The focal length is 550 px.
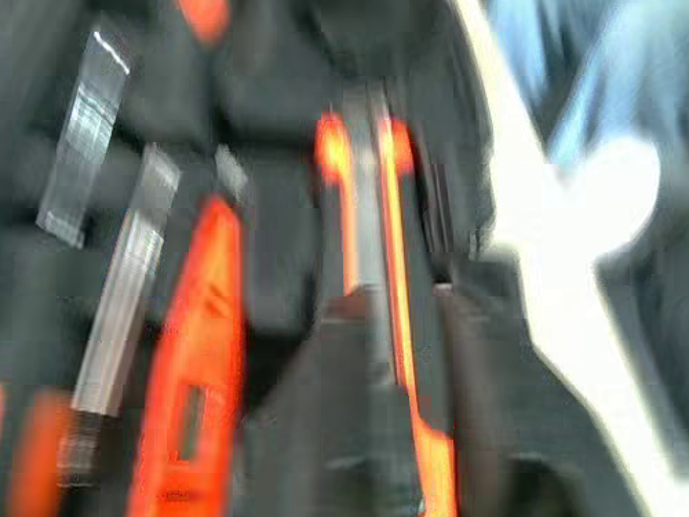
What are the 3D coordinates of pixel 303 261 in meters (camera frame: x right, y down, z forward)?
(-0.011, 0.001, 0.150)

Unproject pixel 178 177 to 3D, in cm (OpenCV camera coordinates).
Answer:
(-4.8, -2.4, 16.1)

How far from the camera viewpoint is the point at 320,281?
14.5cm

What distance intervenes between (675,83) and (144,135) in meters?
0.65

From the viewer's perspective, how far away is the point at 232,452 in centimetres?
12.6

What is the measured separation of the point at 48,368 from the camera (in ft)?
0.42

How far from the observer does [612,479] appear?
0.195 feet

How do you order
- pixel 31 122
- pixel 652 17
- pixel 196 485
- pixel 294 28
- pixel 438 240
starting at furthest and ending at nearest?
pixel 652 17, pixel 294 28, pixel 31 122, pixel 438 240, pixel 196 485

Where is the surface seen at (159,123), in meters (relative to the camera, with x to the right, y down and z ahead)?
(-0.056, -0.041, 0.169)

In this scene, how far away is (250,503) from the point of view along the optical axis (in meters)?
0.06

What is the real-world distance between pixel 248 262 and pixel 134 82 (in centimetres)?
8.4

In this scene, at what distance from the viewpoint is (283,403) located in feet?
0.23

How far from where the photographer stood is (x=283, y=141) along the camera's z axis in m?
0.19

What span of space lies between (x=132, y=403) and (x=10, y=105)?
9.8 centimetres

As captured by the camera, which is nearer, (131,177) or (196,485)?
(196,485)

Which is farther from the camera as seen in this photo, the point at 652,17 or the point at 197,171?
the point at 652,17

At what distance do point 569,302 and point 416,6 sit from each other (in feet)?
0.43

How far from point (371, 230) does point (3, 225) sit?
3.85 inches

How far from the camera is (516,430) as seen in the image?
0.203ft

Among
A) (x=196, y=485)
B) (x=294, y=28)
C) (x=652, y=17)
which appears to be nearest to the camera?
(x=196, y=485)

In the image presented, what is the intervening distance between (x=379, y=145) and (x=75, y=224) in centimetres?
8.6

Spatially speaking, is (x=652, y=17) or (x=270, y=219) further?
(x=652, y=17)

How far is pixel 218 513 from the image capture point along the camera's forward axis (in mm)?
117
